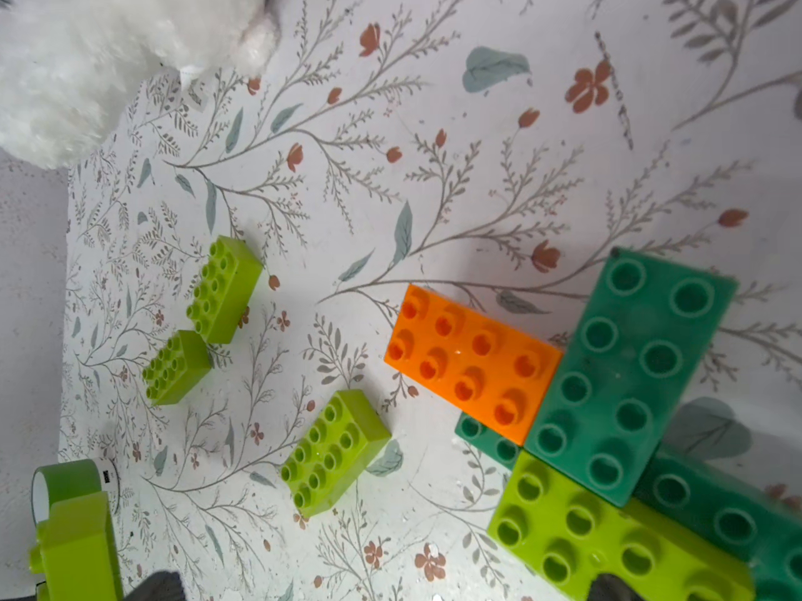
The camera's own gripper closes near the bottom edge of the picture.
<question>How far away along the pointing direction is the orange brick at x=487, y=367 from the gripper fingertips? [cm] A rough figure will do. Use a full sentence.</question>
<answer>Ignoring sideways offset, the orange brick at x=487, y=367 is ahead of the fingertips along the gripper's axis by 7 cm.</answer>
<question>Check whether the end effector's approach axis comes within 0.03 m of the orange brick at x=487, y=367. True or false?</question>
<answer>false</answer>
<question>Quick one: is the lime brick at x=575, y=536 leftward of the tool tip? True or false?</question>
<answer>false</answer>
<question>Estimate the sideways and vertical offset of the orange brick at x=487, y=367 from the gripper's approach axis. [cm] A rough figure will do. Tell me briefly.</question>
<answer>Move 3 cm right and 2 cm up.</answer>
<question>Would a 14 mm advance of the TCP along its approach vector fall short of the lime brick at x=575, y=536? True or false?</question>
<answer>true</answer>
